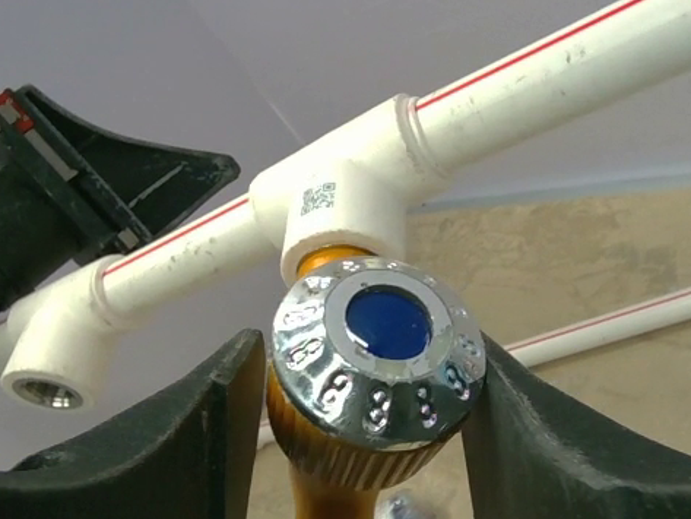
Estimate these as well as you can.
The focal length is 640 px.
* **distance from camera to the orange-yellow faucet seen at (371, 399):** 10.1cm
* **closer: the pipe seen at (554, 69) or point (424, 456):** point (424, 456)
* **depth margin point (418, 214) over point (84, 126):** 51.6cm
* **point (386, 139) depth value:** 19.2cm
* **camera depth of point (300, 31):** 71.6cm
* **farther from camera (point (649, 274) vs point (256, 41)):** point (256, 41)
